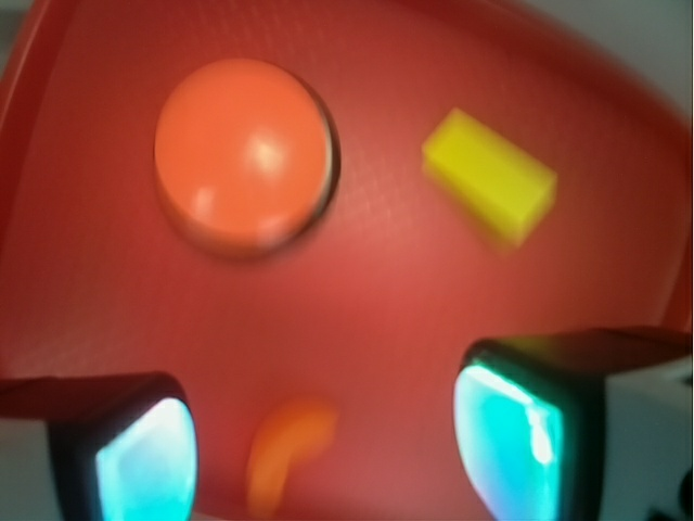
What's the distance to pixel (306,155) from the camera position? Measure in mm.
Its depth is about 160 millimetres.
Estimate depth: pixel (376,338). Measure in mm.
198 millimetres.
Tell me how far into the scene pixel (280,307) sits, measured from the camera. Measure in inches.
About 7.6 inches from the camera.
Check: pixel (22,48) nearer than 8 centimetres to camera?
no
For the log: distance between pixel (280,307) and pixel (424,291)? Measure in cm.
I'd say 8.0 centimetres.
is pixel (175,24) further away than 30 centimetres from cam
no
